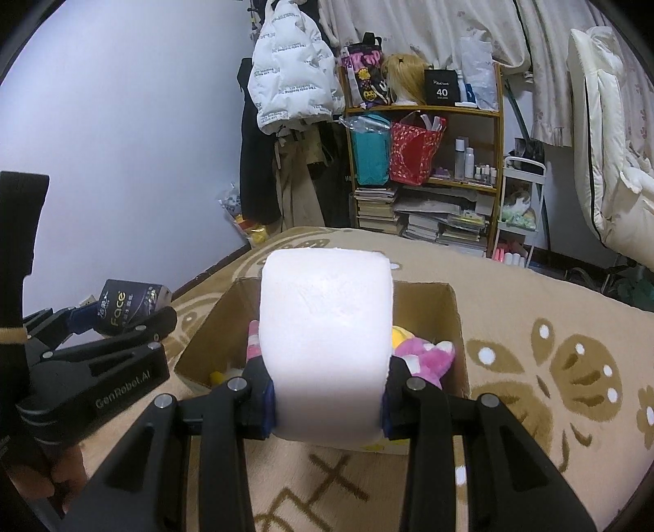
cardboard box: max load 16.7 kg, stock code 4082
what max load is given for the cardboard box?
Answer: The cardboard box's max load is given as 16.7 kg.
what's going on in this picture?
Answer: A gripper holds a white, rounded block-like object above an open cardboard box with plush toys in it, on a beige patterned blanket, with a cluttered shelf and hanging clothes behind.
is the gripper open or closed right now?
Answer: Partly open, around a white object
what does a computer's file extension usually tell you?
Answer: It usually tells you what type of file it is, so the system knows which program can open it.
how wide would u say the thing located at (327, 336) is
[cm] Leave out the unit.
Answer: 4.3
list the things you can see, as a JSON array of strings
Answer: ["black gripper", "white rounded block-like object", "open cardboard box", "plush toys", "beige patterned blanket", "wooden shelf", "red patterned bag", "teal bag", "bottles", "blonde wig-like item", "stacks of books or papers", "white puffer jacket", "cream padded coat", "curtains", "white rolling cart"]
